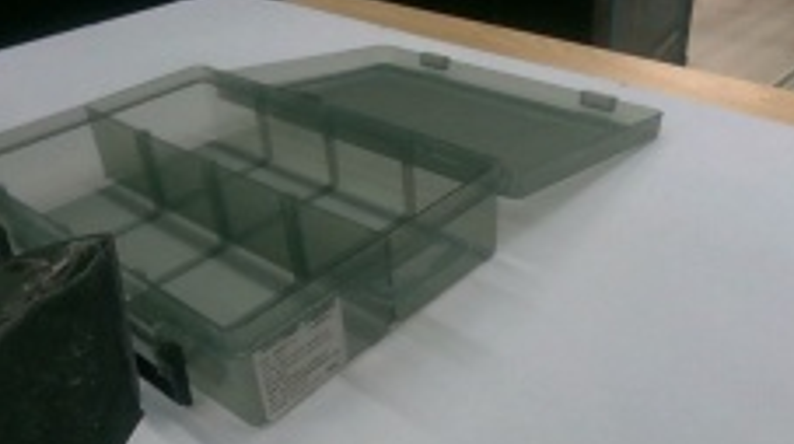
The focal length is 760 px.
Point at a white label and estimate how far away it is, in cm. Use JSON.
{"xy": [302, 358], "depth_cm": 23.7}
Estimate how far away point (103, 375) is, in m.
0.079
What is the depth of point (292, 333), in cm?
22.8
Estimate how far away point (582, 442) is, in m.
0.227
